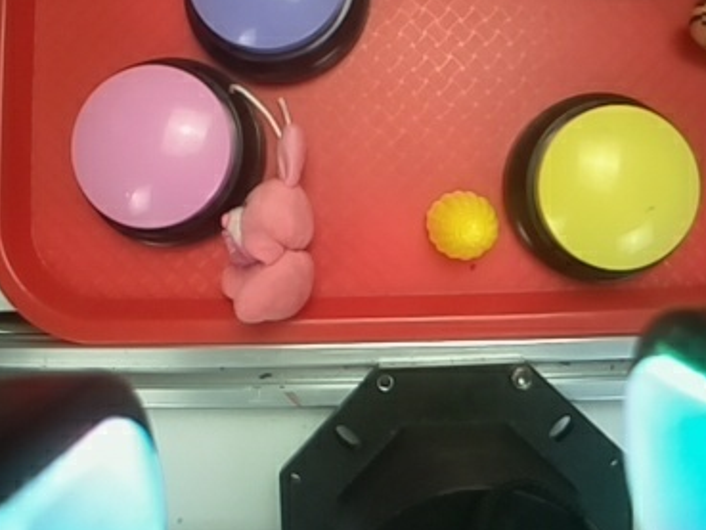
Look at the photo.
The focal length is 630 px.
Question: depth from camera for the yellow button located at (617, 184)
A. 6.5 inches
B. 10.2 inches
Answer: B

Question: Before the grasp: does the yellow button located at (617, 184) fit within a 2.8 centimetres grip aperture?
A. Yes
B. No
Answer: B

